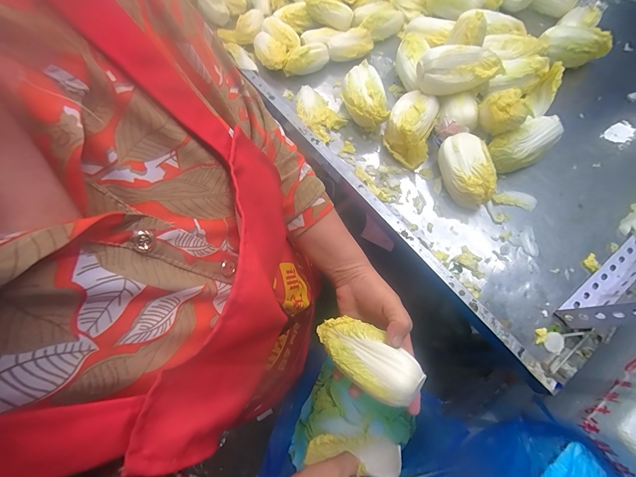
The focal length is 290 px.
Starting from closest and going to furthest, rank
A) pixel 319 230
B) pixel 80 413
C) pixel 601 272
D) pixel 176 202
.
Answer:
pixel 80 413 < pixel 176 202 < pixel 319 230 < pixel 601 272

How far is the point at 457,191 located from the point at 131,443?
527mm

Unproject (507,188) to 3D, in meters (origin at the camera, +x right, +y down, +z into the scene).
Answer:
(0.354, -0.094, 0.542)

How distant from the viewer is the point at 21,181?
13.2cm

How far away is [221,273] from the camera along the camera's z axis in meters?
0.209

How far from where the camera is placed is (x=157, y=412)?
0.535 feet

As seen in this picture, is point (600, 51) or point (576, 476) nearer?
point (576, 476)

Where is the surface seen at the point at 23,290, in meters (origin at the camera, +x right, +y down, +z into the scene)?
(-0.123, 0.022, 0.121)

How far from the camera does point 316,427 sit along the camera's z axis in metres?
0.678

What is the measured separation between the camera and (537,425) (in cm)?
48.0

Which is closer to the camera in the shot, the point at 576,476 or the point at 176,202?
the point at 176,202

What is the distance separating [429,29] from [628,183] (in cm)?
50.0

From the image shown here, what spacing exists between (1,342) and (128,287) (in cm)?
4.9

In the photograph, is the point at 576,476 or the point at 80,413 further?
the point at 576,476

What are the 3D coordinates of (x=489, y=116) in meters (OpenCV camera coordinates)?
(0.301, -0.214, 0.509)

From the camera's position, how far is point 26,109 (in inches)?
4.79

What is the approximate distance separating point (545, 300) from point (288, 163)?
1.472 ft

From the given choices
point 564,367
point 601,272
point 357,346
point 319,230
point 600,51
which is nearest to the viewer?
point 357,346

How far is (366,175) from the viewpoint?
1.776ft

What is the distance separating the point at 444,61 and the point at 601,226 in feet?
1.312

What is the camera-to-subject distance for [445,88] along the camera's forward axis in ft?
1.736

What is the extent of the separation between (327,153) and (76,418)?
0.495 m

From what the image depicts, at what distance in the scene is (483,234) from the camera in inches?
19.99
